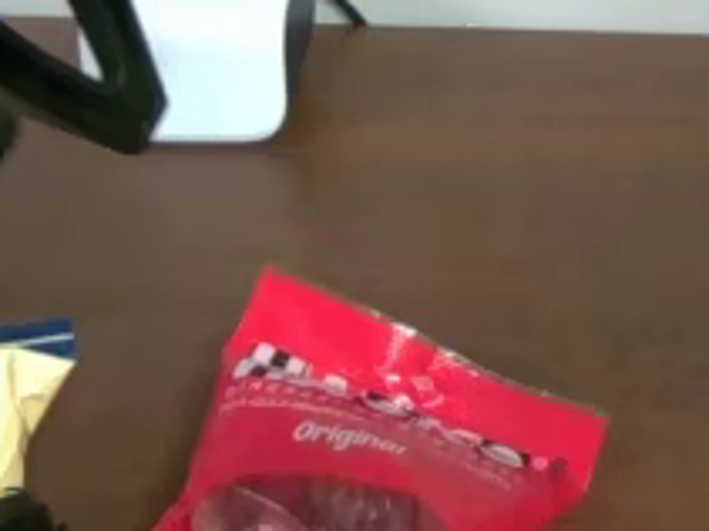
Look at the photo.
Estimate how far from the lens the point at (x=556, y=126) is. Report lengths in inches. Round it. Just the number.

20

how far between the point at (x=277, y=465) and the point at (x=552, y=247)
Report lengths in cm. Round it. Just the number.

15

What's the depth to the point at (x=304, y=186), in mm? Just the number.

486

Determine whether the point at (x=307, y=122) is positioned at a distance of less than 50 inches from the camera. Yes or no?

yes

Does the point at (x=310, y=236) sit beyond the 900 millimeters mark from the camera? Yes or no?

no

